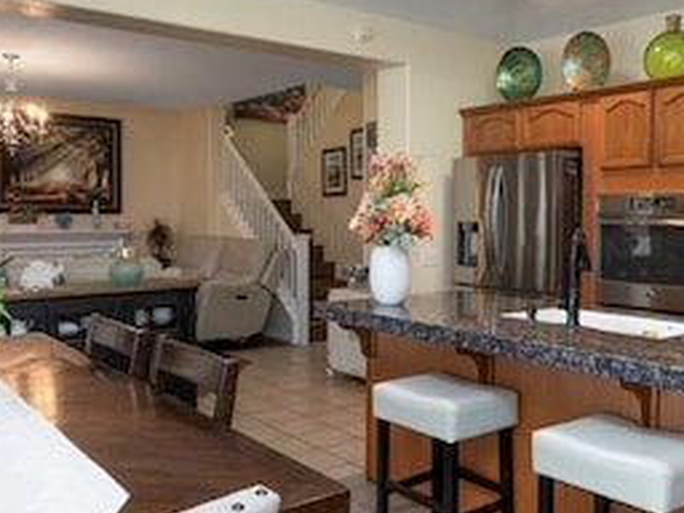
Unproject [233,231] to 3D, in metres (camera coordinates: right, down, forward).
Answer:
(-1.27, -0.31, 8.77)

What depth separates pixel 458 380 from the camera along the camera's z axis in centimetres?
290

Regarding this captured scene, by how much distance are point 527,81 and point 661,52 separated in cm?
99

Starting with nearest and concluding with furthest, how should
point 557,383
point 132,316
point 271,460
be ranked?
point 271,460 < point 557,383 < point 132,316

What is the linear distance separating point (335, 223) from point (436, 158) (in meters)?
3.65

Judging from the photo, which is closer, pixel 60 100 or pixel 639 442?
pixel 639 442

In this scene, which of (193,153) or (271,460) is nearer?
(271,460)

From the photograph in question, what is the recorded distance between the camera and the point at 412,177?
3061 mm

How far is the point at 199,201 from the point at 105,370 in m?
7.28

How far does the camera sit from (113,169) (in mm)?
9278

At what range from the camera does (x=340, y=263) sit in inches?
334

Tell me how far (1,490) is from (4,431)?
0.40 meters

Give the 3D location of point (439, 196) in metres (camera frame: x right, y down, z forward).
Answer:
(0.69, -0.43, 5.09)

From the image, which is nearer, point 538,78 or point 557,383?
point 557,383

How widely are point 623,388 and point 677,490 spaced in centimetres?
52

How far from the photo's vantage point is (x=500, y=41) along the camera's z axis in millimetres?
5274

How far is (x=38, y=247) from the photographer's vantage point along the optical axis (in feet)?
28.5

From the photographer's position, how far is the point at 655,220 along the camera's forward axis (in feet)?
13.1

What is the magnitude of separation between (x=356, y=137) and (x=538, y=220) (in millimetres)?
4067

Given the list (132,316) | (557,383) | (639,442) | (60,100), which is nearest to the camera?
(639,442)

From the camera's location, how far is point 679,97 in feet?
12.7

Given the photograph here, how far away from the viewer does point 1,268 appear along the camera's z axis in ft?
7.14

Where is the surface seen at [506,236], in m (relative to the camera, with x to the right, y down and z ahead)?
(1.05, -0.13, 4.61)
